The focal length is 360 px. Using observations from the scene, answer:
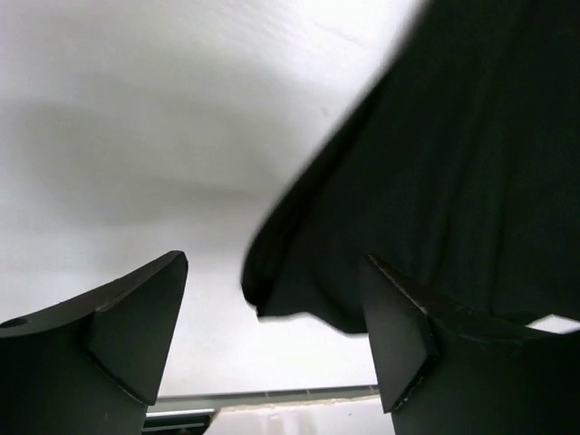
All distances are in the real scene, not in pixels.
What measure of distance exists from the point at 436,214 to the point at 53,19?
0.615 ft

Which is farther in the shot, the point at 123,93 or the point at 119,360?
the point at 123,93

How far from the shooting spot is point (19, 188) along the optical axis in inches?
5.63

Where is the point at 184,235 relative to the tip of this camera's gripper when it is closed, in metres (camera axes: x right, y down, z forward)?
(-0.045, -0.010, 0.031)

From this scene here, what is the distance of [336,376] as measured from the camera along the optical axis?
0.371 m

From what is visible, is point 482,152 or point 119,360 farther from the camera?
point 482,152

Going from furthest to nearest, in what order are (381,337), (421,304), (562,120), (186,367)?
(186,367)
(562,120)
(381,337)
(421,304)

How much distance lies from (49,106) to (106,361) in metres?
0.091

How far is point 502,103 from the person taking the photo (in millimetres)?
156

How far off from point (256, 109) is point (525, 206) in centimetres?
17.3

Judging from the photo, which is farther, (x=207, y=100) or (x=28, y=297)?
(x=28, y=297)

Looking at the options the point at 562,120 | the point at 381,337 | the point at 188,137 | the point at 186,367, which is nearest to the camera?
the point at 381,337

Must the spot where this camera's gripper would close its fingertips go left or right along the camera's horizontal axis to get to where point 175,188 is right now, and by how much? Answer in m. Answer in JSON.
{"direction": "left", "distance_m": 0.043}

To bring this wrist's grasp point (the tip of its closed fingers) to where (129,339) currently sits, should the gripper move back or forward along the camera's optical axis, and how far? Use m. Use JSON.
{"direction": "back", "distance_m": 0.052}

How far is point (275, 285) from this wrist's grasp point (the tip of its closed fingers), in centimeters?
7.3

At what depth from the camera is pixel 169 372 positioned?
0.284m

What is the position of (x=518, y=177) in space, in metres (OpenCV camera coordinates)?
(0.127, -0.024, 0.189)

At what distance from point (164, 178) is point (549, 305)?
0.313m

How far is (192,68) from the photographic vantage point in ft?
0.406

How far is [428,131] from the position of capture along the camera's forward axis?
16.1cm

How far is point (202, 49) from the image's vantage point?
0.120 meters

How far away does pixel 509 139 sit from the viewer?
170mm

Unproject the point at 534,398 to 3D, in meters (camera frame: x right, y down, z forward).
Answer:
(0.035, 0.025, 0.049)

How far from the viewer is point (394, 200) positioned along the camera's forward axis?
7.34 inches

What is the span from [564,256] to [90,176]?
31.2cm

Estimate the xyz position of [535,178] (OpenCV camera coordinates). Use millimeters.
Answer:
(138, -23, 193)

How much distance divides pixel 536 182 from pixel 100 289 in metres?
0.218
